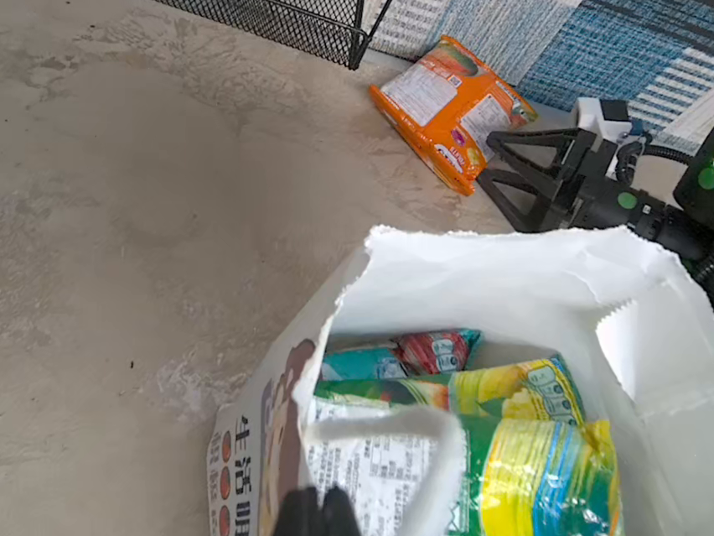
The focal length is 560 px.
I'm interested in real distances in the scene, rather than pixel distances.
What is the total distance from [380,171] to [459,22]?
0.650ft

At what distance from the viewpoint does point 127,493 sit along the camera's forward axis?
1.198 feet

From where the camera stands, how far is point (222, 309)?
43.2 centimetres

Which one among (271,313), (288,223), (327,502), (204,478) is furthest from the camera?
(288,223)

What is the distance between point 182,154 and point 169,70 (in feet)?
0.292

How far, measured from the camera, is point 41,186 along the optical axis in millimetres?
416

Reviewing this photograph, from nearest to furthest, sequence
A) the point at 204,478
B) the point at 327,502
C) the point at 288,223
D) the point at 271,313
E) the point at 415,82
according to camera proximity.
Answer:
the point at 327,502 → the point at 204,478 → the point at 271,313 → the point at 288,223 → the point at 415,82

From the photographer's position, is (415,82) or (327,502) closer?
(327,502)

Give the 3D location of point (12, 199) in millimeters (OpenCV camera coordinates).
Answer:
(-262, -49, 404)

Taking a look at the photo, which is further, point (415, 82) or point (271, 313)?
point (415, 82)

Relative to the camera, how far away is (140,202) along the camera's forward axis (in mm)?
439

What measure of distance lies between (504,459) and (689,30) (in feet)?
1.828

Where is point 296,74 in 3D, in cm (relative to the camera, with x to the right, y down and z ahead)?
(-6.4, -18.5, 55.1)

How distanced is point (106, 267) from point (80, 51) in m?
0.200

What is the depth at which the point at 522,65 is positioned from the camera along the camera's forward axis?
25.60 inches

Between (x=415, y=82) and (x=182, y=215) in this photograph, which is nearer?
(x=182, y=215)

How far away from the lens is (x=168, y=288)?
16.62 inches

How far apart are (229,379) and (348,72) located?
322 millimetres

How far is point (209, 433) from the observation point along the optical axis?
0.396 meters

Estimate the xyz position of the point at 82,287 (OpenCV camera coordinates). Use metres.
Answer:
(-0.202, 0.012, 0.400)

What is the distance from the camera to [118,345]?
1.296 ft

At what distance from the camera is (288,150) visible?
20.07 inches

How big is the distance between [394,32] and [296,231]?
0.272 m
